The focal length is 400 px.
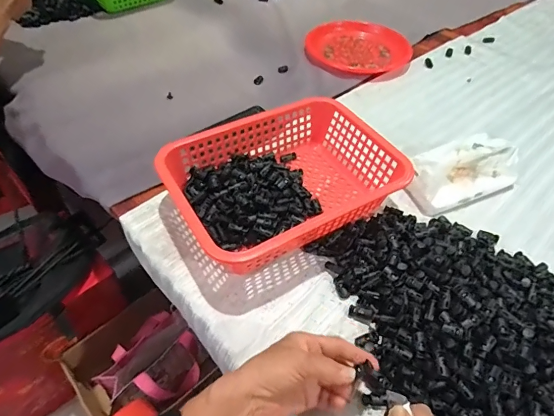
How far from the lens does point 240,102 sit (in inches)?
29.04

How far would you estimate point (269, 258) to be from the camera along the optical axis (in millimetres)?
493

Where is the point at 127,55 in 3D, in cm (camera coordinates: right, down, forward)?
(-29.3, -29.8, 78.4)

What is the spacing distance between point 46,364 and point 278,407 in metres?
0.588

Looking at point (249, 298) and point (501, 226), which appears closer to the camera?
point (249, 298)

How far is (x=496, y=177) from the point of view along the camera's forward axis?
59.9cm

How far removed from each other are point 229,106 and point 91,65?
27.3 centimetres

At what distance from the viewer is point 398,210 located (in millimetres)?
572

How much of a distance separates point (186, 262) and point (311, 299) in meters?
0.163

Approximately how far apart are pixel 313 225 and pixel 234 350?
164 mm

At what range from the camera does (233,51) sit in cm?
82.3

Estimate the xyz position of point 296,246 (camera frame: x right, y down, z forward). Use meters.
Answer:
(0.026, 0.050, 0.519)

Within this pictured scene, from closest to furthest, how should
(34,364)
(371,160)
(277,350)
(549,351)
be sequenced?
1. (277,350)
2. (549,351)
3. (371,160)
4. (34,364)

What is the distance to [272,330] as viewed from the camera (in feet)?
1.492

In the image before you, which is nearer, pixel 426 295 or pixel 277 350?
pixel 277 350

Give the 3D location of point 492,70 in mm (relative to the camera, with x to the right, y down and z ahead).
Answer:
(448, -286, 832)

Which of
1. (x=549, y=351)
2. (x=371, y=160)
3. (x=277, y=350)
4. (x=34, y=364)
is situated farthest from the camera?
(x=34, y=364)

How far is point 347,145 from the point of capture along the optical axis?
61.0cm

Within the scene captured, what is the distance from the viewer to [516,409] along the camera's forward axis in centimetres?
39.1

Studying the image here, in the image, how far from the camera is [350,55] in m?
0.843

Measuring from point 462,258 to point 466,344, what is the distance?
0.115 m

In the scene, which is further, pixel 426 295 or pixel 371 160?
pixel 371 160

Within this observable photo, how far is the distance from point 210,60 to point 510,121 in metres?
0.579
